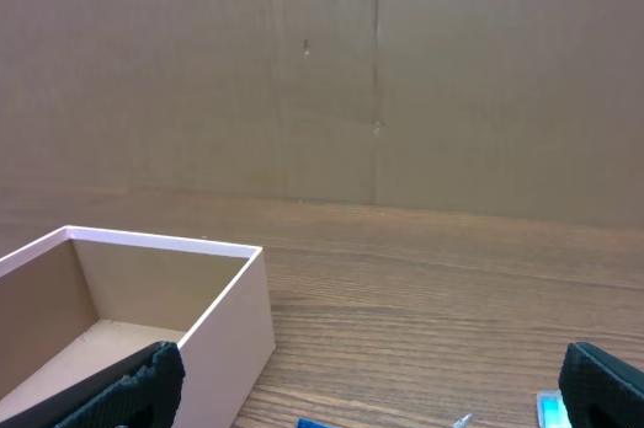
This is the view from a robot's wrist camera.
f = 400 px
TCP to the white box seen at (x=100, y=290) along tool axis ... 24.0 centimetres
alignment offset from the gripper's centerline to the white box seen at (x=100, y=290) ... 25.3 centimetres to the left and 14.6 centimetres down
